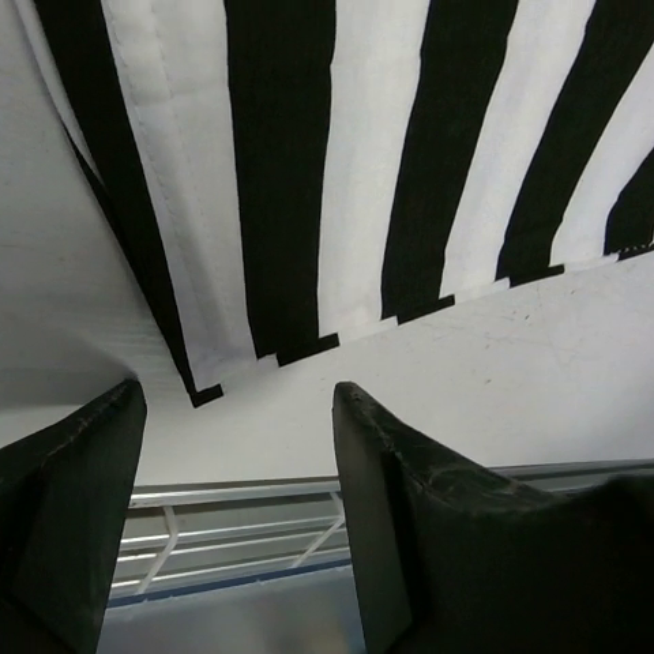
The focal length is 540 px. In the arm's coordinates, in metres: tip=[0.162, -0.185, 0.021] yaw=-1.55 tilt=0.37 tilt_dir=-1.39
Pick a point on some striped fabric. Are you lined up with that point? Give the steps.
Striped fabric: pixel (316, 173)
Spot straight below the gripper: (225, 369)
Gap right in the image ≈ 0.024 m
Gap up in the image ≈ 0.059 m
Image right, in the arm's axes = (cos(yaw), sin(yaw)) = (cos(-1.55), sin(-1.55)) = (0.021, -1.000)
Image up, in the arm's axes = (-sin(yaw), cos(yaw)) = (1.000, 0.021)
Move = gap right × image right + gap up × image up = 0.024 × (0.021, -1.000) + 0.059 × (1.000, 0.021) = (0.060, -0.023) m
New position = tip + move = (0.162, -0.185) + (0.060, -0.023) = (0.222, -0.208) m
Length of the move = √(0.060² + (-0.023)²) = 0.064 m
Lined up (within 0.02 m)? 0.064 ≥ 0.02, so no
